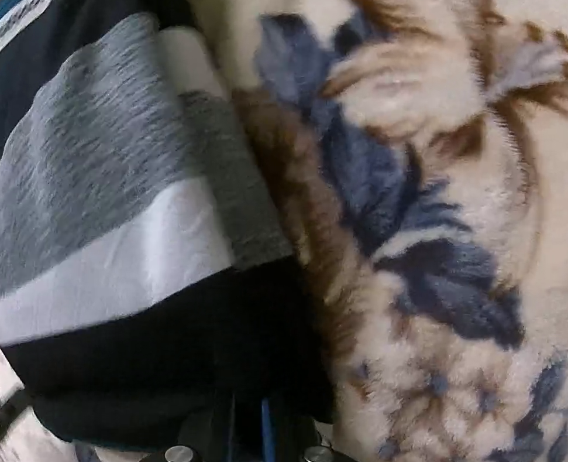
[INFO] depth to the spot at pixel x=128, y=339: 13.1 centimeters
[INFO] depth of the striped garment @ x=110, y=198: 11.8 centimeters
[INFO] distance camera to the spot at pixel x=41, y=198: 12.9 centimeters
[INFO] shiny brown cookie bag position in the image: not in this picture
